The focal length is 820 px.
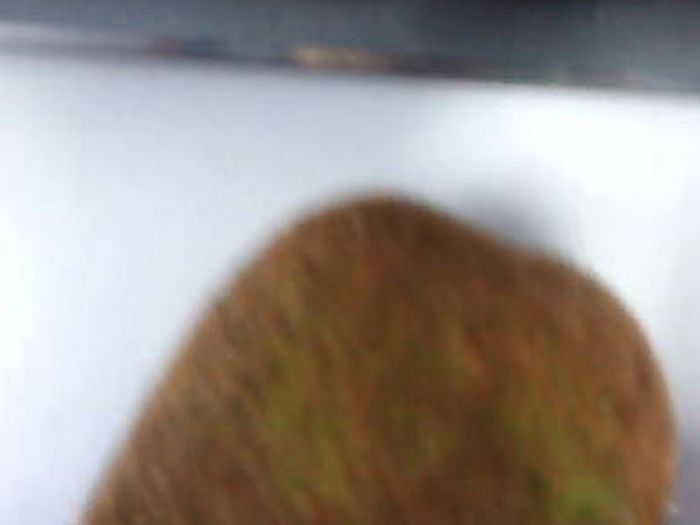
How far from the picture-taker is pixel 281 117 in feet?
0.37

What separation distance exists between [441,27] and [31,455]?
0.08 metres

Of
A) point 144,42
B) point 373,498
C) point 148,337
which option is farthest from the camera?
point 148,337

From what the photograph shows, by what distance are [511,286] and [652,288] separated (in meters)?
0.04

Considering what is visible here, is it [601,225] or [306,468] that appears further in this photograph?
[601,225]

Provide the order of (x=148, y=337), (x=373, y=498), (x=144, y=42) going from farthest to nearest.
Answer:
1. (x=148, y=337)
2. (x=144, y=42)
3. (x=373, y=498)

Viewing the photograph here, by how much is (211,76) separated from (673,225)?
0.07 metres

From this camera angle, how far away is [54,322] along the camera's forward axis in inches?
4.66

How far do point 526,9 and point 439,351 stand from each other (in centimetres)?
3.6

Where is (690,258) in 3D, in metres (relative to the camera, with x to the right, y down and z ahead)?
(0.044, -0.001, 0.105)

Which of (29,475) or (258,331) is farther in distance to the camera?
(29,475)

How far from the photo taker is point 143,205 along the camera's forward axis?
116 millimetres

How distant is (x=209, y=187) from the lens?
0.377ft

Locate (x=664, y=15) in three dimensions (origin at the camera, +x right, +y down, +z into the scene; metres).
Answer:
(0.031, -0.024, 0.079)

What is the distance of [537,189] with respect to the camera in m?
0.11

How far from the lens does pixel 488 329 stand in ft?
0.25

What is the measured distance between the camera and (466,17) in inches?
3.26

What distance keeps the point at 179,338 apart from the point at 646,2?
0.243 ft

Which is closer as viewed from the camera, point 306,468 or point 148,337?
point 306,468

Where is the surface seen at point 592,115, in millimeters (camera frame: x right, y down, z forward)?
(32, -19, 107)

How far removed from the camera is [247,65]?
11.4 centimetres

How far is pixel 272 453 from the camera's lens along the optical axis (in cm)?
7.1
